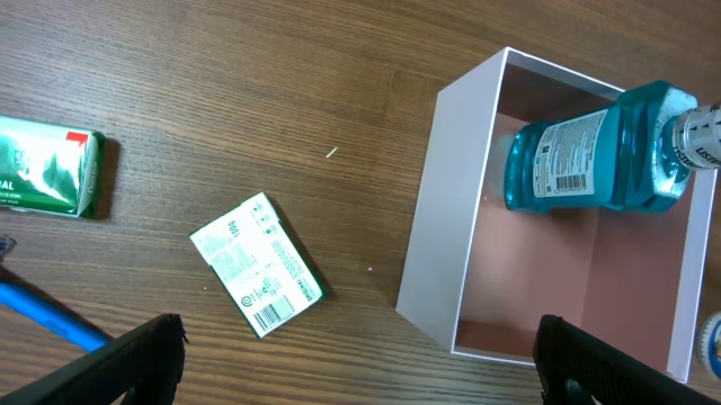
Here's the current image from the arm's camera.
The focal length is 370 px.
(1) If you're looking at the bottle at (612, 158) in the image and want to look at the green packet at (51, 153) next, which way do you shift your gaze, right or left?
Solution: left
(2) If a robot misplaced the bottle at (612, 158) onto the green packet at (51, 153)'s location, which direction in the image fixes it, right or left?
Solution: right
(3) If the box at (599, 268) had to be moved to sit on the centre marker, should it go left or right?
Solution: left
